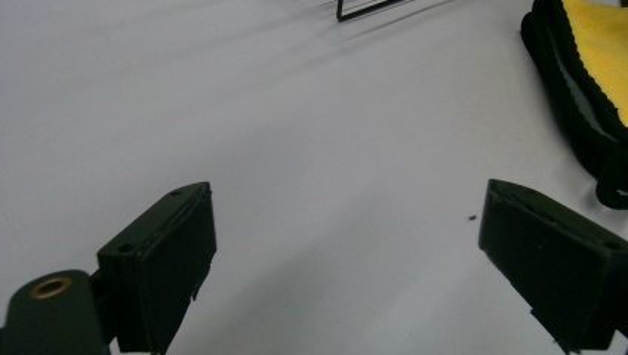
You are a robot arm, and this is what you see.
pixel x=421, y=139 distance to camera: 203 mm
pixel x=550, y=130 distance to camera: 219 mm
pixel x=88, y=222 distance to camera: 152 mm
pixel x=144, y=198 distance to camera: 163 mm
pixel x=452, y=30 distance to camera: 290 mm
